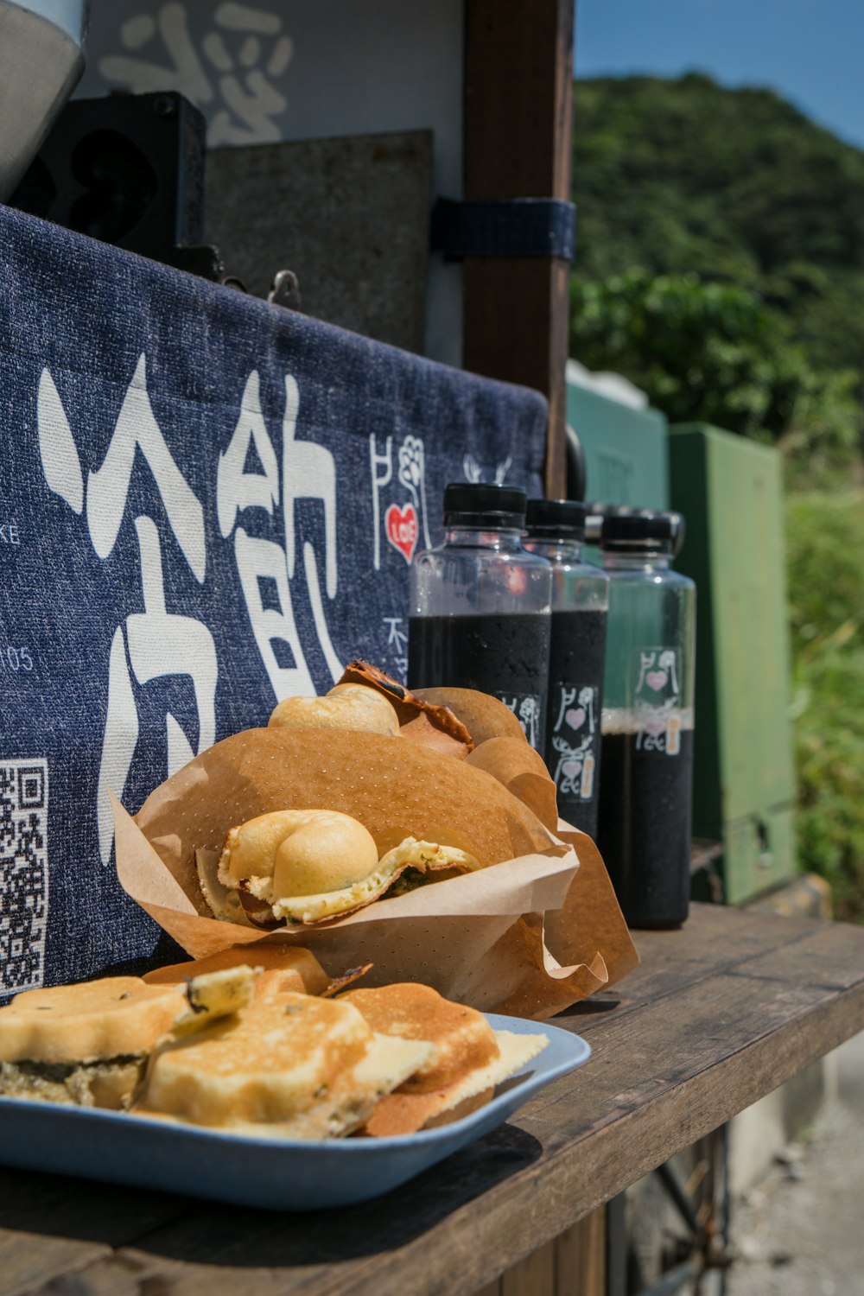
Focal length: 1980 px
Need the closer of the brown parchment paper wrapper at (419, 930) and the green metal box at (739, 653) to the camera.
The brown parchment paper wrapper
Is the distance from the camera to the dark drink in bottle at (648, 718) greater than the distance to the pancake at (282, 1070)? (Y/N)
Y
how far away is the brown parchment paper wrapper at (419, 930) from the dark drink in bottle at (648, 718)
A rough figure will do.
29 centimetres
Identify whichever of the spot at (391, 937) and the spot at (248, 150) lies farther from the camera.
The spot at (248, 150)
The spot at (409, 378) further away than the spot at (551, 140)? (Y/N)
N
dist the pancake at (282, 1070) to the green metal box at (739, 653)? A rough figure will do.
170 centimetres
